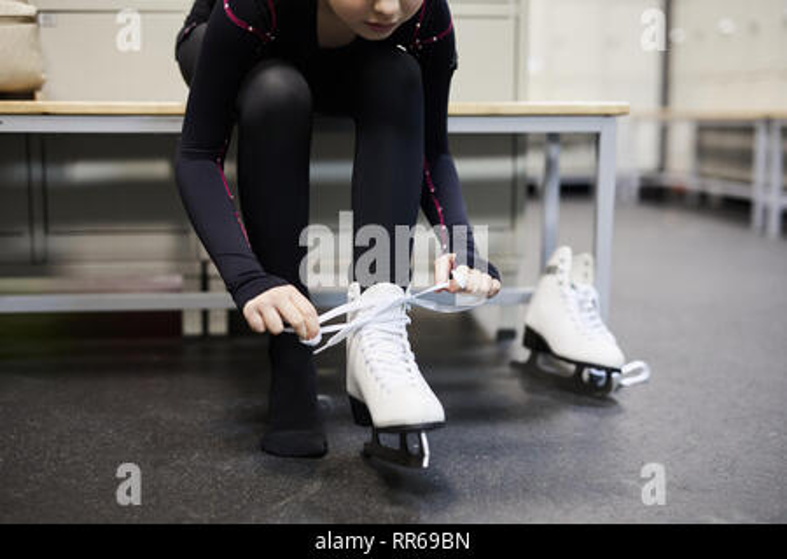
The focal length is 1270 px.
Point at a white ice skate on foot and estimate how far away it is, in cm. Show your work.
Position in the image: (390, 364)
Edge pixels: (387, 283), (394, 462)
Size in pixels = √((394 - 387)² + (462 - 283)²) = 179 px
Actual size ≈ 25.1 cm
Distance = focal length · actual size / size in pixels = 1270 · 25.1 / 179 = 178.1 cm
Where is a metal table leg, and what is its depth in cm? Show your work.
Position in the image: (605, 212)
Edge pixels: (602, 318), (607, 119)
Size in pixels = √((607 - 602)² + (318 - 119)²) = 199 px
Actual size ≈ 36.3 cm
Distance = focal length · actual size / size in pixels = 1270 · 36.3 / 199 = 231.7 cm
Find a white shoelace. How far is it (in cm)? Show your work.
Position in the image: (387, 315)
Edge pixels: (285, 331), (485, 297)
Size in pixels = √((485 - 285)² + (331 - 297)²) = 203 px
Actual size ≈ 28.9 cm
Distance = focal length · actual size / size in pixels = 1270 · 28.9 / 203 = 180.8 cm
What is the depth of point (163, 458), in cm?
190.0
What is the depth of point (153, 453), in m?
1.922
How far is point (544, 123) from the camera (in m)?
2.279
